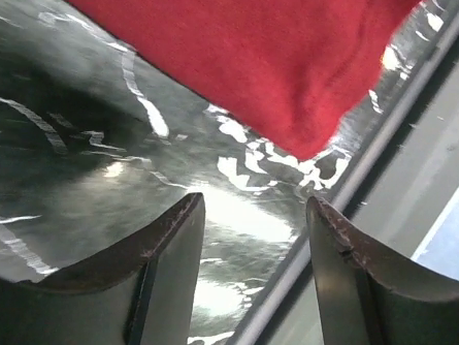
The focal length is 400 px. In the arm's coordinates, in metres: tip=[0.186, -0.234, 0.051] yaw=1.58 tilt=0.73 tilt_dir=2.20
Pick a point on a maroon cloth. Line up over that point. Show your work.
Maroon cloth: at (269, 5)
Spot straight below the gripper: (201, 163)
Gap right in the picture ≈ 0.022 m
Gap up in the picture ≈ 0.067 m
Picture right, in the arm's axes = (cos(yaw), sin(yaw)) = (cos(1.58), sin(1.58)) = (-0.009, 1.000)
Picture up, in the arm's axes = (-sin(yaw), cos(yaw)) = (-1.000, -0.009)
Move = gap right × picture right + gap up × picture up = 0.022 × (-0.009, 1.000) + 0.067 × (-1.000, -0.009) = (-0.067, 0.021) m
Target = tip + move = (0.186, -0.234) + (-0.067, 0.021) = (0.119, -0.213) m
Distance to move = √((-0.067)² + 0.021²) = 0.070 m
Lined up before the move (within 0.02 m)? 0.070 ≥ 0.02, so no
